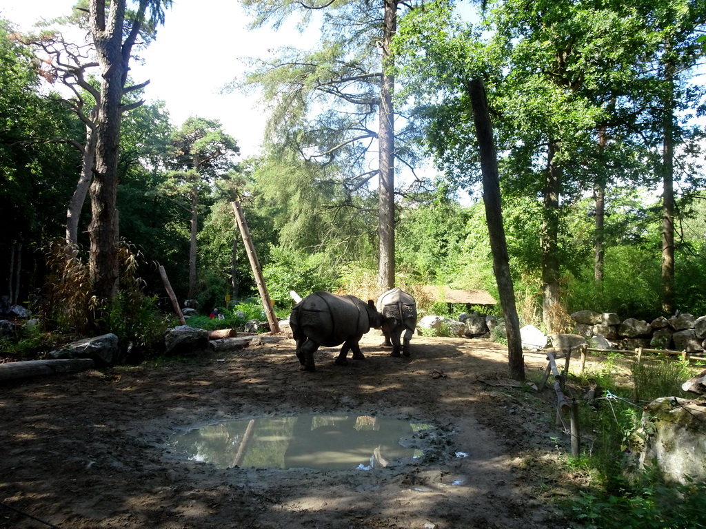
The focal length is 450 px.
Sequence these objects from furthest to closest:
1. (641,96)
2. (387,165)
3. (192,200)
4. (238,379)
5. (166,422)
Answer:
(192,200)
(387,165)
(641,96)
(238,379)
(166,422)

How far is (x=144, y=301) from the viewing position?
32.9 ft

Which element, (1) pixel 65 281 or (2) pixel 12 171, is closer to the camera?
(1) pixel 65 281

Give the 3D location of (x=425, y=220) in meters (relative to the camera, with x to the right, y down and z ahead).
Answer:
(3.19, -1.95, 19.84)

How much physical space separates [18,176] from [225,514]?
19.9 meters

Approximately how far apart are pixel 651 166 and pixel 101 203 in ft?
45.4

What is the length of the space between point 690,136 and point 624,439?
456 inches

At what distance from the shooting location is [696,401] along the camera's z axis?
13.1 ft

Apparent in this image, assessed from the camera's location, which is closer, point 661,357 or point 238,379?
point 238,379

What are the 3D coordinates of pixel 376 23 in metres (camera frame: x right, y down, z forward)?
(0.83, -8.66, 16.22)

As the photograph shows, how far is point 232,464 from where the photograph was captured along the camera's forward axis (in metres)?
4.90

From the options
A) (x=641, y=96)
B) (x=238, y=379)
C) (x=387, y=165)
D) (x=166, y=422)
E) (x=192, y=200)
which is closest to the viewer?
(x=166, y=422)

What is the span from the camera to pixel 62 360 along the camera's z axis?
781cm

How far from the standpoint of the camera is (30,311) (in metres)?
9.66

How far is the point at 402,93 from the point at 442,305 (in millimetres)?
7093

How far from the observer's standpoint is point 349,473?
466cm

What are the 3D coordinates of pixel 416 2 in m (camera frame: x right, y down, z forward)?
(2.33, -9.57, 16.52)

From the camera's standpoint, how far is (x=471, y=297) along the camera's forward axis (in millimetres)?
17016

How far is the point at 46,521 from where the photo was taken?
336 cm

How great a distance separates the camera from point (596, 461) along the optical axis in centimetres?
445

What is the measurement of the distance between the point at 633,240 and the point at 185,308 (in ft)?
69.6

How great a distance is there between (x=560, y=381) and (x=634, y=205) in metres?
17.9
